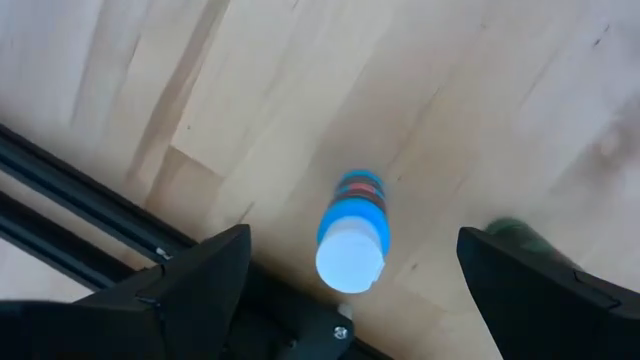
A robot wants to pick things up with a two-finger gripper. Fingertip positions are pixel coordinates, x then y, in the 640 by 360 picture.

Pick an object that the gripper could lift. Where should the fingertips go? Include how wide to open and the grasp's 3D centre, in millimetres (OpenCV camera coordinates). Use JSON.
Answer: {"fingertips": [[297, 220], [412, 235]], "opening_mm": 56, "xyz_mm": [15, 22, 157]}

